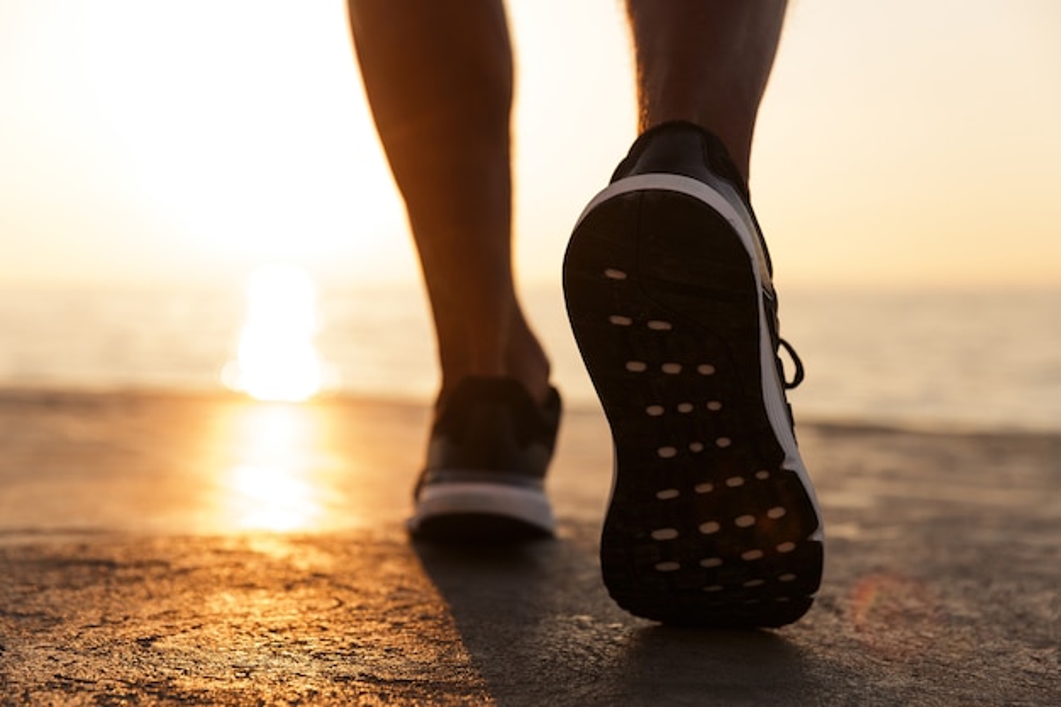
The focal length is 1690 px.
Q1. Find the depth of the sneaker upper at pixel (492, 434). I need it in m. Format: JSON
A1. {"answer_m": 1.197}

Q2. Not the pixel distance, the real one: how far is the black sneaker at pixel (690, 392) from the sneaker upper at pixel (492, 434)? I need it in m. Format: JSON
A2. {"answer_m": 0.302}

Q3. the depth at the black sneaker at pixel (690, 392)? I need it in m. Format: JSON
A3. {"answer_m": 0.920}

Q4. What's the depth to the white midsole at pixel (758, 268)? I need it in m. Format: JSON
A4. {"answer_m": 0.909}

